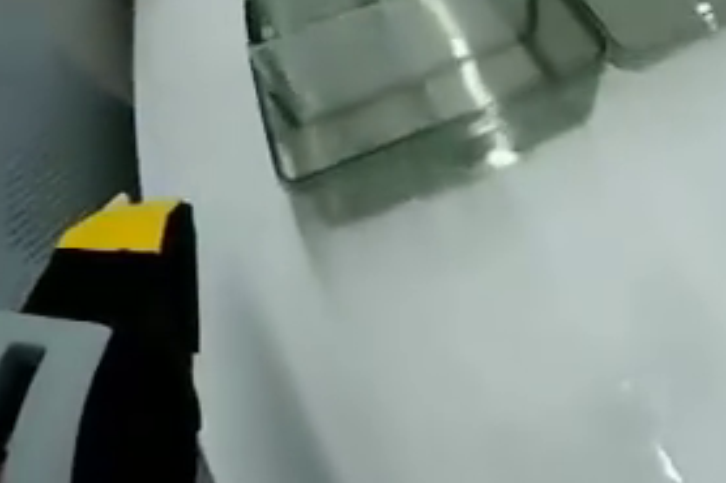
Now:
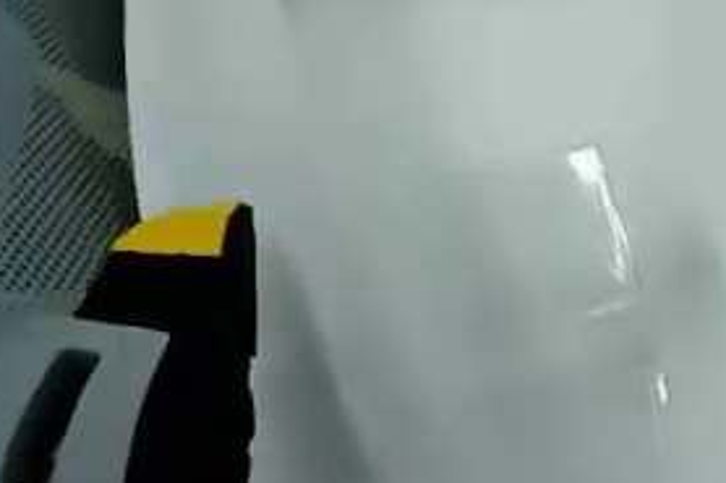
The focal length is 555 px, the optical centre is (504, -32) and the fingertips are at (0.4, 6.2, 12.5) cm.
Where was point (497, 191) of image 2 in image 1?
[552, 433]
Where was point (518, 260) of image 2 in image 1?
out of view
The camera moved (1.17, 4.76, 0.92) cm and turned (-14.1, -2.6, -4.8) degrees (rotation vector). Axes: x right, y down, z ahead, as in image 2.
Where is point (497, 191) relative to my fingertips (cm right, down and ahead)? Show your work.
Match in image 1: (552, 433)
Lens distortion: too large to triangulate
Depth ≈ 14.7 cm
Right of the camera ≈ -0.2 cm
Down from the camera ≈ 6.3 cm
Offset = (right, down, depth) - fingertips = (-0.2, 6.3, 14.7) - (0.4, 6.2, 12.5) = (-0.6, 0.1, 2.2) cm
Between the fingers? no
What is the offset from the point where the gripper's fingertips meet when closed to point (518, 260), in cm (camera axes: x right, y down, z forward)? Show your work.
Match in image 1: out of view, so can't triangulate
Depth ≈ 13.6 cm
Right of the camera ≈ 0.4 cm
Down from the camera ≈ 7.9 cm
Offset = (right, down, depth) - fingertips = (0.4, 7.9, 13.6) - (0.4, 6.2, 12.5) = (0.0, 1.7, 1.1) cm
Between the fingers? maybe
